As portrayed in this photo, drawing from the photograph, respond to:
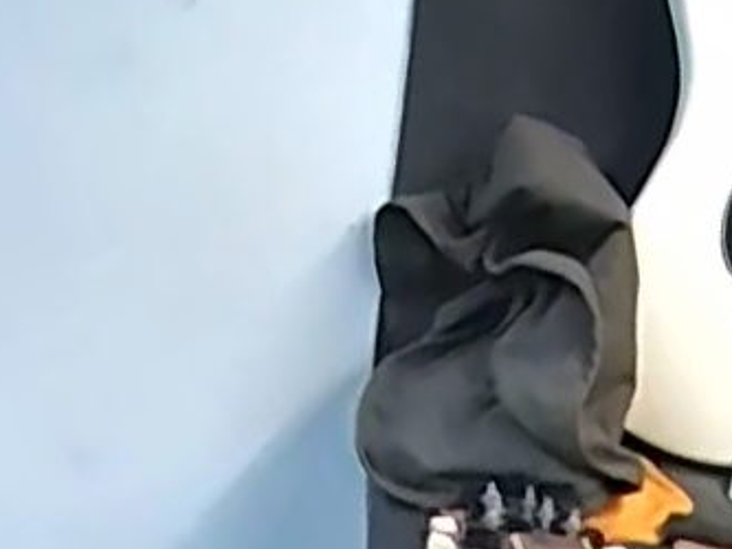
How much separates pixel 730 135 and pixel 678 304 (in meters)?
0.129

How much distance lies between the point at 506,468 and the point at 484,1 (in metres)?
0.352

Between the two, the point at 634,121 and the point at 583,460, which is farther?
the point at 634,121

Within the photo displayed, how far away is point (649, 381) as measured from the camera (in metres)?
1.017

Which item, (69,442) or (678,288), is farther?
(69,442)

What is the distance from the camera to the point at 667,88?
41.75 inches

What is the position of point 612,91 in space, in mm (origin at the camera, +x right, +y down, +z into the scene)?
(186, -139, 1066)

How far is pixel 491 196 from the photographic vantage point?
1.044 metres

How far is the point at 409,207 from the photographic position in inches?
43.19

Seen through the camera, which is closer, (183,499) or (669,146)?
(669,146)

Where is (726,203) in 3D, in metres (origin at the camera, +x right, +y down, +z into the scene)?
(0.262, -0.052, 1.024)

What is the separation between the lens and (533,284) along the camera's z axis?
97.8cm

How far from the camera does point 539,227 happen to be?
985 mm

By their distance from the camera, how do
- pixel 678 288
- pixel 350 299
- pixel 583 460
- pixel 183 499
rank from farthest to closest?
1. pixel 183 499
2. pixel 350 299
3. pixel 678 288
4. pixel 583 460

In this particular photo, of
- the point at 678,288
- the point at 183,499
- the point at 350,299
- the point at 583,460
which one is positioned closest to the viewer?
the point at 583,460

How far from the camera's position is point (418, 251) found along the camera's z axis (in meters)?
1.066

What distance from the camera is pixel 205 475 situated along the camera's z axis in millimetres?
1479

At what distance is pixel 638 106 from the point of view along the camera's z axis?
1061mm

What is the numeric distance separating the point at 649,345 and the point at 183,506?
0.646 meters

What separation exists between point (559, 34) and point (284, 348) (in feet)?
1.488

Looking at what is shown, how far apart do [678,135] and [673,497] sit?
264 millimetres

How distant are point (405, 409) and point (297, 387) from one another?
1.407 ft

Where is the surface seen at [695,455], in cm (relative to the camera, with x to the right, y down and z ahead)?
(24.2, 13.3, 103.8)
